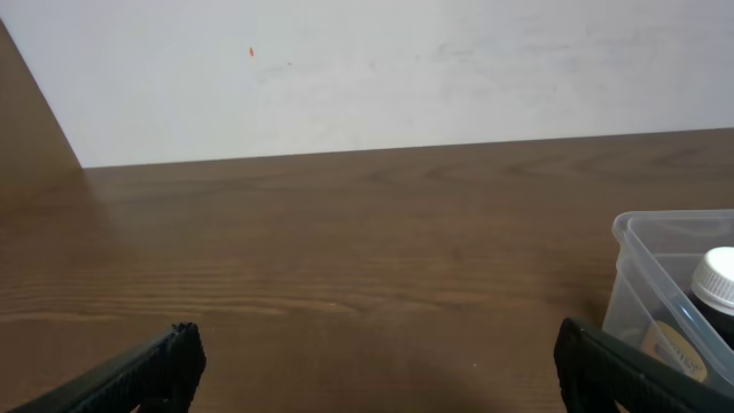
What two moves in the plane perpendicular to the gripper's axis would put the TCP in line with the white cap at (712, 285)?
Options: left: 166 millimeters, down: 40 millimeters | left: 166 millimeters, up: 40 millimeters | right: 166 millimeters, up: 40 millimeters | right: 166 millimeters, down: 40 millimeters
right: 166 millimeters, down: 40 millimeters
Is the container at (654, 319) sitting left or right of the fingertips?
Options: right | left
right
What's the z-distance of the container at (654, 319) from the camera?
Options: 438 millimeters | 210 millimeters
210 millimeters
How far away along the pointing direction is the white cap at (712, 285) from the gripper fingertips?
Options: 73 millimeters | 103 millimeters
73 millimeters
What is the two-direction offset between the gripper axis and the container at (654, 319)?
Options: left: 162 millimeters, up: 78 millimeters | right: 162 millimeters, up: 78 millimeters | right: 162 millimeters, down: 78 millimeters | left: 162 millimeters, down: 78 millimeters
right: 162 millimeters, down: 78 millimeters
